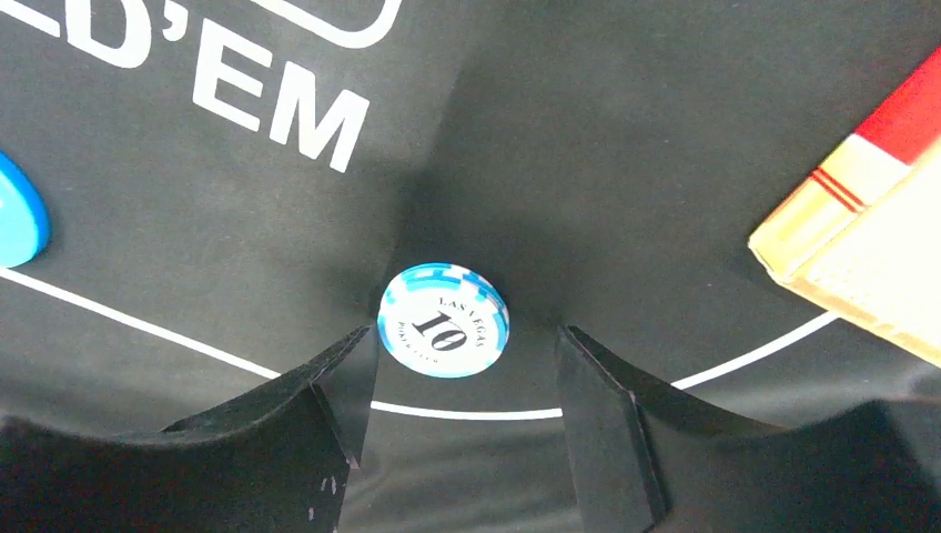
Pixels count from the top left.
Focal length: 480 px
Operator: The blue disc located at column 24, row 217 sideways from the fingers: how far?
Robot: left: 5.2 inches
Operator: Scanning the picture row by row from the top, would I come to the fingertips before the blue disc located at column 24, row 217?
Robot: no
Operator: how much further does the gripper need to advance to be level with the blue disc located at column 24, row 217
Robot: about 1.0 inches
